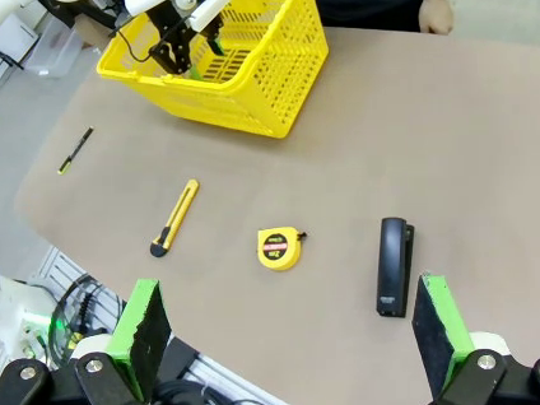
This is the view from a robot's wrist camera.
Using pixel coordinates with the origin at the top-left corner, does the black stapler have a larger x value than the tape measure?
yes

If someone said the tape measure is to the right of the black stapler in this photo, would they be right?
no

